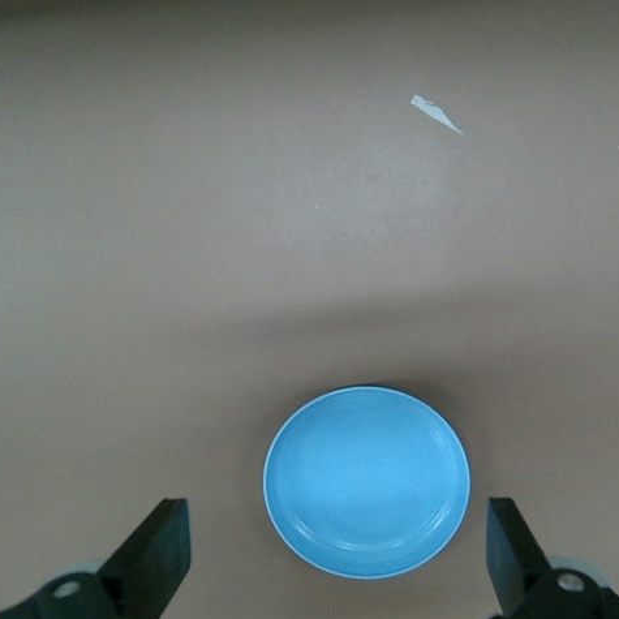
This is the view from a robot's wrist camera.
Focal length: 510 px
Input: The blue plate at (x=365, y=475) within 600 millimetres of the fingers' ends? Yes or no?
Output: Yes.
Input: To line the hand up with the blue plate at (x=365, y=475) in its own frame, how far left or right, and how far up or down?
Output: 4 millimetres to the right; 124 millimetres down.
